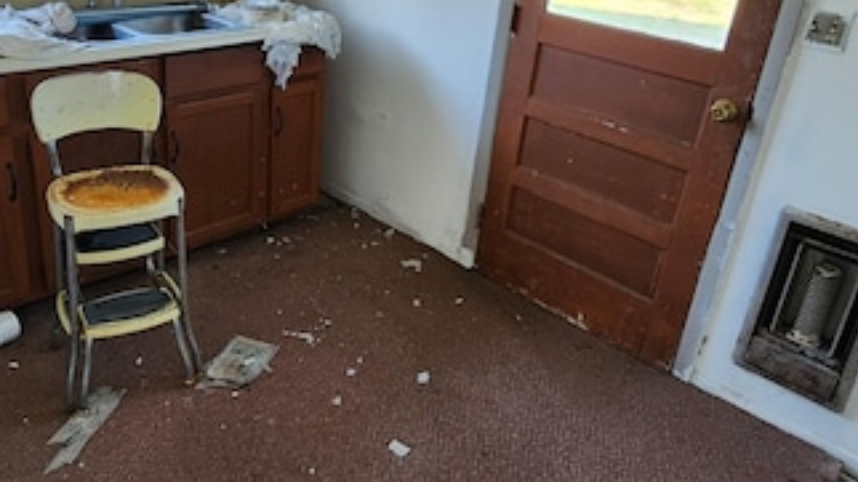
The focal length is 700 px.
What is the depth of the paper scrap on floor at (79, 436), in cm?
200.6
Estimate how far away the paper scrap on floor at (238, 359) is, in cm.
228.9
